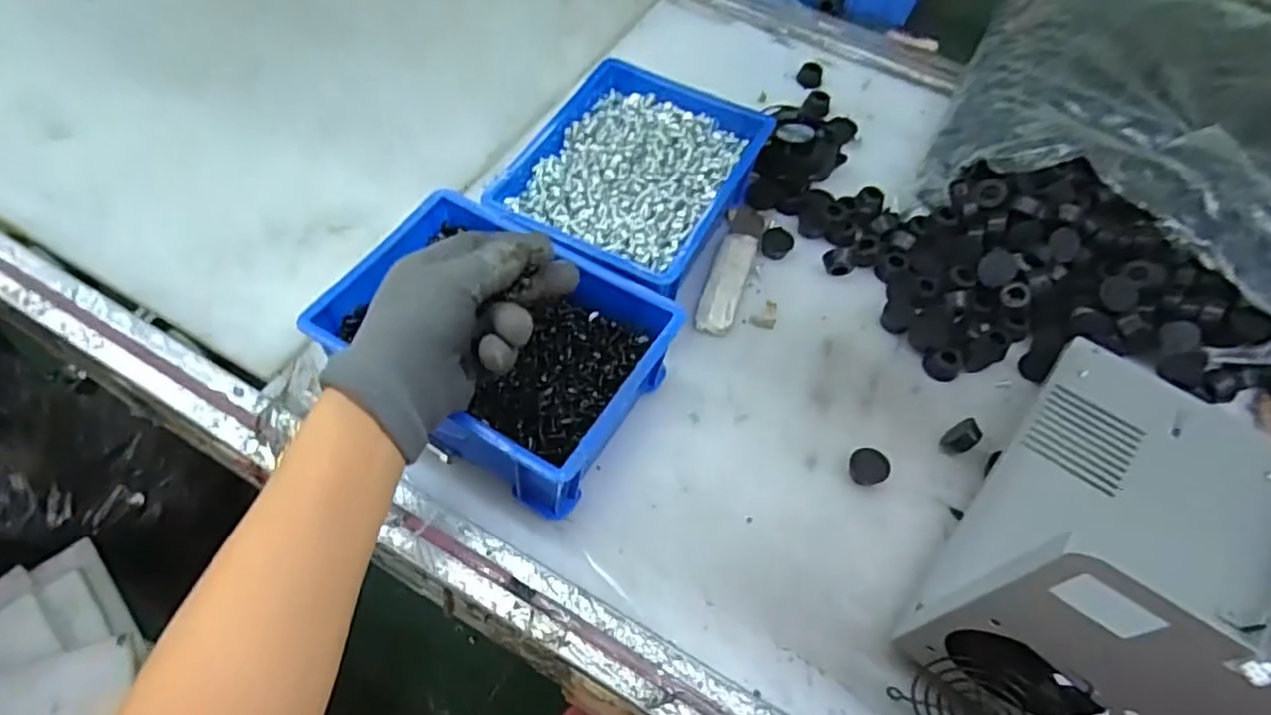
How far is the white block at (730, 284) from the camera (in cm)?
51.7
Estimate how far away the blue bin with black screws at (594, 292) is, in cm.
44.2
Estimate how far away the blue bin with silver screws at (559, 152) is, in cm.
51.9
